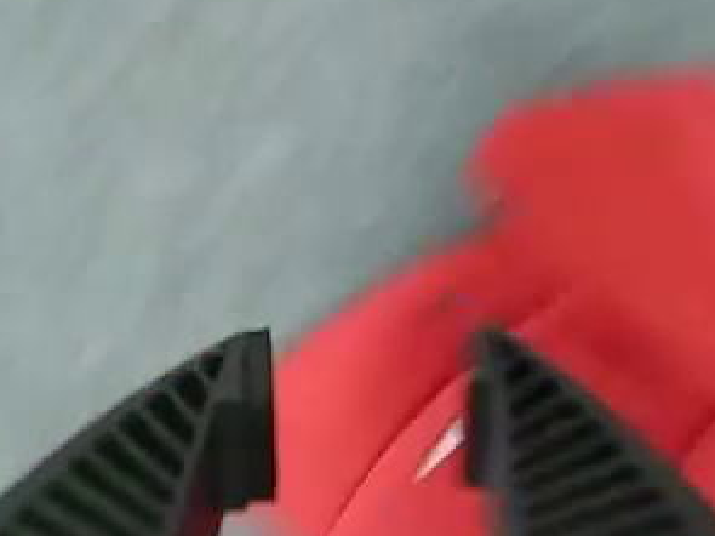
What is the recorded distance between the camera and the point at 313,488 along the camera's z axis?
0.328m

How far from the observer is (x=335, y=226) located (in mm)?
357

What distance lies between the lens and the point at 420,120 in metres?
0.361

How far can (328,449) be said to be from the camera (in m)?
0.331

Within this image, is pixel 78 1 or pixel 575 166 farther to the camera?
pixel 78 1

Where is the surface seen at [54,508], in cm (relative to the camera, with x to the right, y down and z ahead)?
(-2.7, 2.2, 10.1)

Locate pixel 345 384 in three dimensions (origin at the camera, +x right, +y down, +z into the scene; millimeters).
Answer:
(-4, 35, 337)

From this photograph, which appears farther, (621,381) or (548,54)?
(548,54)

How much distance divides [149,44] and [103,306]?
102mm

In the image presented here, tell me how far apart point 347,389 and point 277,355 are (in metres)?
0.026

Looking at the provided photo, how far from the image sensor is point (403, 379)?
332 millimetres

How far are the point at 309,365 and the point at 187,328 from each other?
4.5 cm

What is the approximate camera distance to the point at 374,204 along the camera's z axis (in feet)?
1.167

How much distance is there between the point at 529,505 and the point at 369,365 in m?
0.236

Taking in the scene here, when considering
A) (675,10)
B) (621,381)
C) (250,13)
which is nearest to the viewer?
(621,381)

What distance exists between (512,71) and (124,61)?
0.145m

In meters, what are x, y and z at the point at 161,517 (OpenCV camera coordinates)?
(-0.018, 0.023, 0.101)

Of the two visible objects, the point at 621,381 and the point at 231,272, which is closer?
the point at 621,381

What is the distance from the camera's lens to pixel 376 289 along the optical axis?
344 millimetres

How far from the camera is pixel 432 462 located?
31.9 cm

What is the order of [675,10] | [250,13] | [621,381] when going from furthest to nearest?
[250,13]
[675,10]
[621,381]

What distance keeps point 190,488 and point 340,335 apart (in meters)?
0.236

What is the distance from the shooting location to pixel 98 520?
100 millimetres
